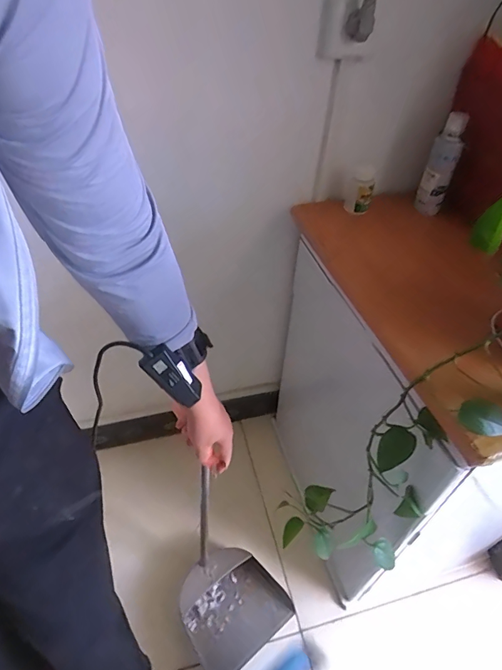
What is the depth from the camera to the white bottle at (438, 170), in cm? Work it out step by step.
Edge pixels: (460, 112), (423, 214)
Actual size across the line of sight ≈ 20.1 cm
Apparent size = √((460 − 423)² + (214 − 112)²) = 109 px
Focal length ≈ 420 px
Distance = focal length × actual size ÷ apparent size = 420 × 20.1 ÷ 109 = 77.4 cm
